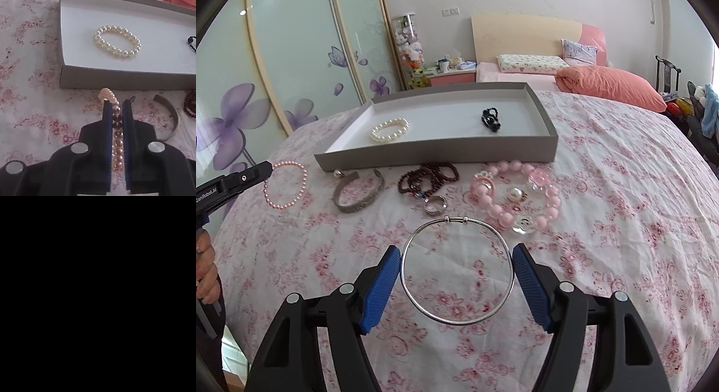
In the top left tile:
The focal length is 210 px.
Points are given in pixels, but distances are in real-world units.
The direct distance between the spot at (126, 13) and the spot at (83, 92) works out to 213 mm.
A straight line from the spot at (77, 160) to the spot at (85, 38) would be 246 mm long.
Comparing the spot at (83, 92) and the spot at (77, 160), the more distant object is the spot at (83, 92).
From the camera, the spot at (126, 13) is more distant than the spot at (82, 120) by 156 mm.
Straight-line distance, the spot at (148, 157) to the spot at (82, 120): 140 mm.
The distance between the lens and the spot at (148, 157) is 79 mm.
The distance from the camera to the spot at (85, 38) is 297 mm.
